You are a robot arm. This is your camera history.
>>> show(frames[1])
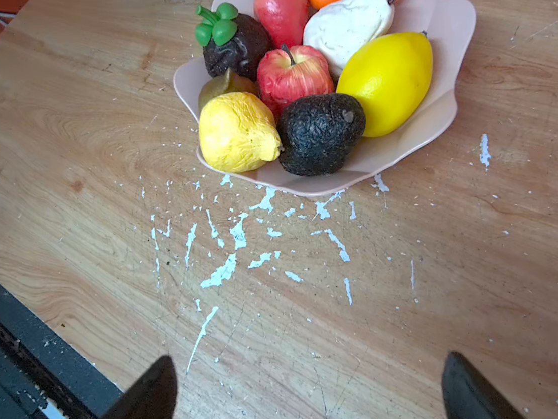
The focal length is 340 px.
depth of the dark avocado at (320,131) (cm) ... 22.3
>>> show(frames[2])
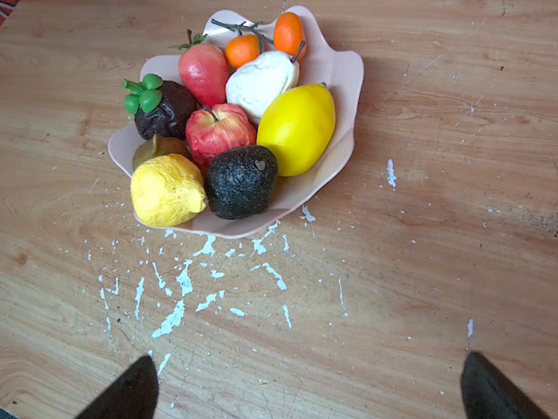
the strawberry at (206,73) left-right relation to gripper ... left
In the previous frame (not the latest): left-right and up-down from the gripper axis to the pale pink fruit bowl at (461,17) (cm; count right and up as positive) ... (+12.3, +7.3)
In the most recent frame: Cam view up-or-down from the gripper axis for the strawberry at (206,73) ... up
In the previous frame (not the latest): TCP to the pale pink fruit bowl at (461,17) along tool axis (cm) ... 22.7
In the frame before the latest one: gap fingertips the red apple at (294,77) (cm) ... 21.5
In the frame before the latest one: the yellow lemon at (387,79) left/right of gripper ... right
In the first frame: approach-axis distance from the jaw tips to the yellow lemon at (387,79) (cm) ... 19.0
